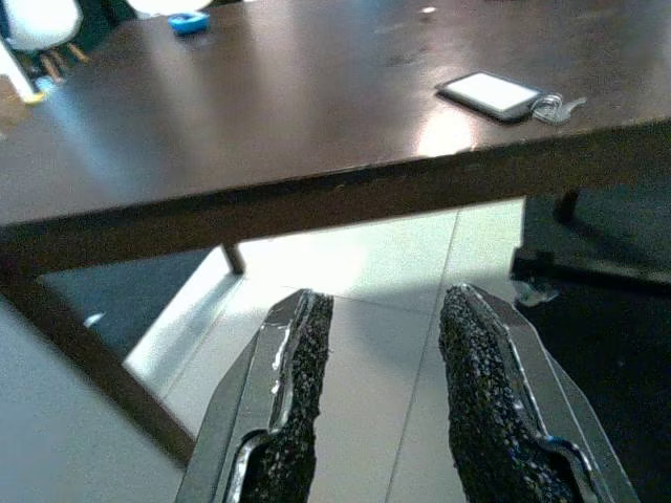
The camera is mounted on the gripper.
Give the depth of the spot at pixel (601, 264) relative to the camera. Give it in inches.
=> ~36.2 inches.
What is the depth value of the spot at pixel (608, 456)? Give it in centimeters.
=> ~6.1 centimeters.
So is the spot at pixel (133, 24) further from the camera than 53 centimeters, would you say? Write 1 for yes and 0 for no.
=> 1
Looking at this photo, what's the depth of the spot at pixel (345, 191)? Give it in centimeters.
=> ~34.0 centimeters.
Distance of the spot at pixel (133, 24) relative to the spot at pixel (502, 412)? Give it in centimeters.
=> ~104.6 centimeters.
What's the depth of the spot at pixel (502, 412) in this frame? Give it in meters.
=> ~0.070 meters.
